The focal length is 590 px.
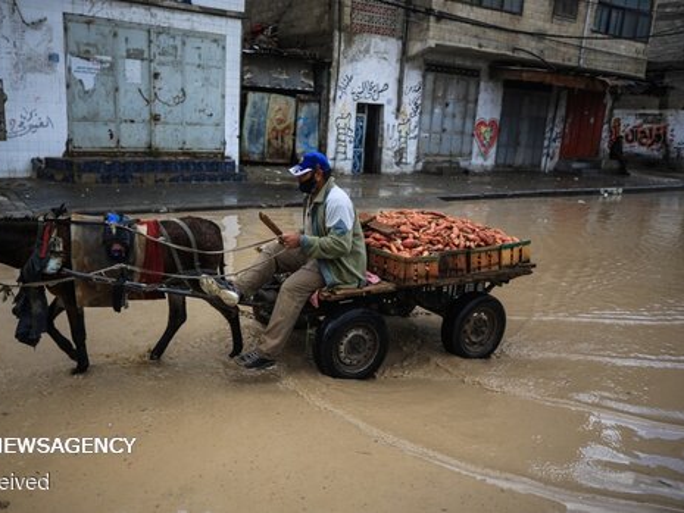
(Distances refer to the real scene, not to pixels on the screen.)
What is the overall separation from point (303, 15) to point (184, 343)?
1546 centimetres

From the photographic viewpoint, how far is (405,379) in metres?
4.76

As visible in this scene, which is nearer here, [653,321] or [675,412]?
[675,412]

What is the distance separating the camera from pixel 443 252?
4775 millimetres

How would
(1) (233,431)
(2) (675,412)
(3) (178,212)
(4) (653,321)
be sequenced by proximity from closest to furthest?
(1) (233,431) < (2) (675,412) < (4) (653,321) < (3) (178,212)

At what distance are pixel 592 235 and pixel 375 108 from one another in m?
9.46

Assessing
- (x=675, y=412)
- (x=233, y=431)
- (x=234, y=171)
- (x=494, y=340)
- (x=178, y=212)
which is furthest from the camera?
(x=234, y=171)

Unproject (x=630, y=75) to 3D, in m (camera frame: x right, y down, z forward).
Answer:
(11.12, -6.99, 23.33)

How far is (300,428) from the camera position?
3.88m

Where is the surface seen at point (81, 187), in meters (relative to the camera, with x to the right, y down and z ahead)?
(-5.35, -1.42, 11.91)

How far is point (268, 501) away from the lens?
10.3 ft

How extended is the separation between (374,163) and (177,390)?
15.6 meters

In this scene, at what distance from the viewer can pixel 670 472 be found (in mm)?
3731

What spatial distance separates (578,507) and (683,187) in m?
20.9

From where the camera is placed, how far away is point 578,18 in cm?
2126

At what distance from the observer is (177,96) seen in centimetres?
1403

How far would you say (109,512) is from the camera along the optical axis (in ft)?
9.66

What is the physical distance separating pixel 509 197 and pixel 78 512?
14873 mm

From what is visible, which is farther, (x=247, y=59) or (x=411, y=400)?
(x=247, y=59)

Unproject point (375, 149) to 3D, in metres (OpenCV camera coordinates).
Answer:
(1.08, -3.46, 19.08)

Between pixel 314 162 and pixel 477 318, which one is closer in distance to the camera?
pixel 314 162

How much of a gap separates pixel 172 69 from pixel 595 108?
58.3 feet

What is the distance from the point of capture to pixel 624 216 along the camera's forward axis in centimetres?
1405
